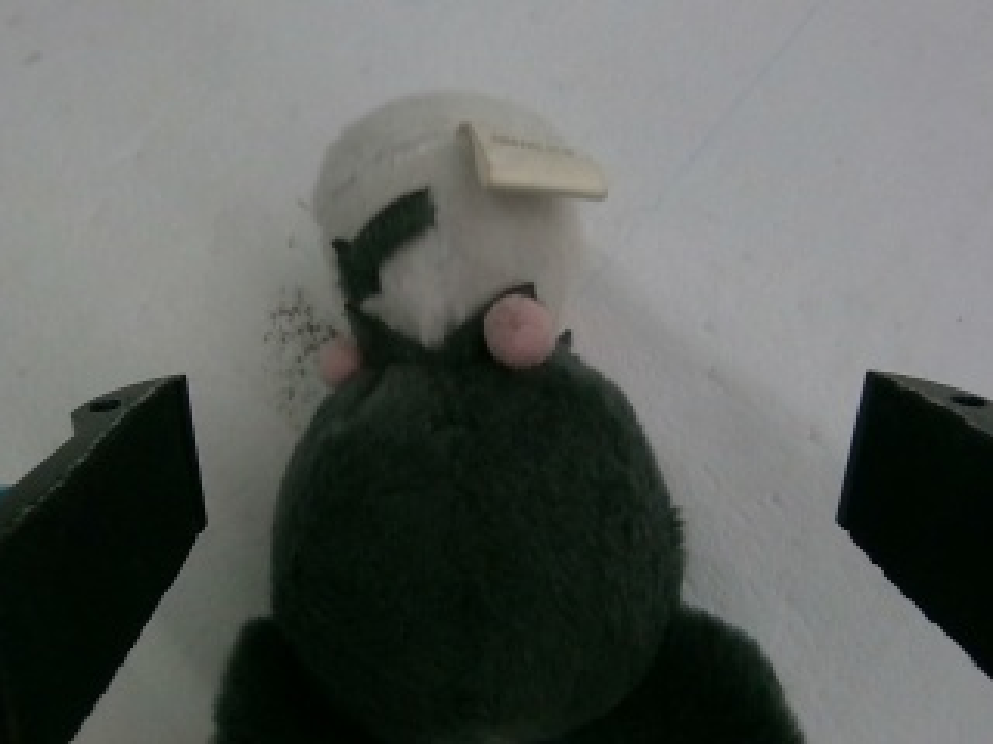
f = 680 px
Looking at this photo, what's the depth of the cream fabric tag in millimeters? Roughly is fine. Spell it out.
Ninety-three millimetres
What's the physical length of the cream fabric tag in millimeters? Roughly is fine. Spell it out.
Twenty millimetres
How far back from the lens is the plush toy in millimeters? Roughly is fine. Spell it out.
Eighty-five millimetres
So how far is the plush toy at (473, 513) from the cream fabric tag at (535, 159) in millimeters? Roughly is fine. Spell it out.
Forty-nine millimetres
